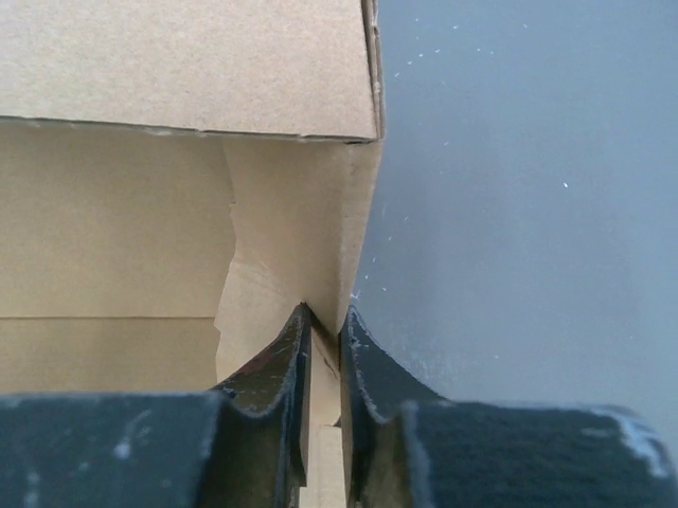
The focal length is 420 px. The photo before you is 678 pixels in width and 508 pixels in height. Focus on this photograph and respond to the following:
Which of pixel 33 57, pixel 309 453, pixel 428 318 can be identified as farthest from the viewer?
pixel 428 318

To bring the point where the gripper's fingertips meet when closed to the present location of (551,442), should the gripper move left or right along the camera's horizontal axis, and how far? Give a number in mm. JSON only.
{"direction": "right", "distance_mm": 20}

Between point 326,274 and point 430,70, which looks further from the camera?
point 430,70

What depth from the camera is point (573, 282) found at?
0.875 ft

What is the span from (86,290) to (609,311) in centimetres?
30.4

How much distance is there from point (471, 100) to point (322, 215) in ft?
0.78

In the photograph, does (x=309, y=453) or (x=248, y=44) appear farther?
(x=309, y=453)

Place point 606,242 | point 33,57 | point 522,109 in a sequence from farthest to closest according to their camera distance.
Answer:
point 522,109 → point 606,242 → point 33,57

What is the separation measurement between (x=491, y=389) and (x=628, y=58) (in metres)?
0.28

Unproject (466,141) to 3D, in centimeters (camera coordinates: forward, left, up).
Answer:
(28.8, -8.9, 8.1)

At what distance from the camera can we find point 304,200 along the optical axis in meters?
0.11

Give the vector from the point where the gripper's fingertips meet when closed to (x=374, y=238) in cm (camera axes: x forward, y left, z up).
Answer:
(11.2, -2.6, 3.2)

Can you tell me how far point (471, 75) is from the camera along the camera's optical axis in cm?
30.4

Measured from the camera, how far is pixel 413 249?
0.26 meters

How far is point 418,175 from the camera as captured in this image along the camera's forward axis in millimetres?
277

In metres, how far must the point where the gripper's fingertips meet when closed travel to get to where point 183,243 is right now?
0.07

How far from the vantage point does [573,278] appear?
0.27 metres

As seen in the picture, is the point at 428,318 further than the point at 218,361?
Yes

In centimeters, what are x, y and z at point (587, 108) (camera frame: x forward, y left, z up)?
(30.7, -18.6, 11.2)

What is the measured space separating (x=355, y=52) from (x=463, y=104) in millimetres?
222

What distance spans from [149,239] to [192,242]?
0.055ft

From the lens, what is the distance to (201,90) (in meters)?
0.09

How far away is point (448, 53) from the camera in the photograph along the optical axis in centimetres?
30.7

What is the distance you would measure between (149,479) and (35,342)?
25.0cm

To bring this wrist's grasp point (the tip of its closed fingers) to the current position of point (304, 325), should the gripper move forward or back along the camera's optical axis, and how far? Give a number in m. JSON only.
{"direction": "back", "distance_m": 0.027}

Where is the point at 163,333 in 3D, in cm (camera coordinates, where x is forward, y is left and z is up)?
(23.3, 9.9, -4.3)

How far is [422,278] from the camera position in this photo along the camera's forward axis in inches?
10.12
